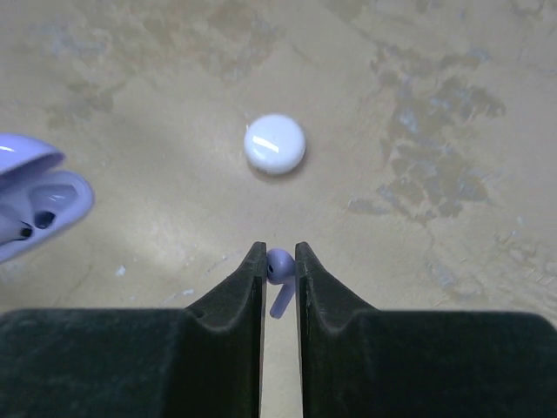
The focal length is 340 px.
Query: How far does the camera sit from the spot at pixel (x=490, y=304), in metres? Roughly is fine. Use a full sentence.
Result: Measured from the camera, the spot at pixel (x=490, y=304) is 0.26 metres away.
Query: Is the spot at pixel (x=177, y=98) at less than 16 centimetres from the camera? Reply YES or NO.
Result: NO
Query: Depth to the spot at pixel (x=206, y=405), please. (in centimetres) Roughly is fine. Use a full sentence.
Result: From the lens, the spot at pixel (x=206, y=405) is about 5 centimetres away.
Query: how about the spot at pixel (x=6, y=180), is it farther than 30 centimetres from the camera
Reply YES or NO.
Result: NO
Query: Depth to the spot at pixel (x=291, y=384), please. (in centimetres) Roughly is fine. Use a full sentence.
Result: Along the camera's viewing axis, the spot at pixel (x=291, y=384) is 24 centimetres out.
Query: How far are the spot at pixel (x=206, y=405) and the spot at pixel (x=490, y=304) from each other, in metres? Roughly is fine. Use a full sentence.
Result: A string stretched from the spot at pixel (x=206, y=405) to the spot at pixel (x=490, y=304) would measure 0.27 metres.
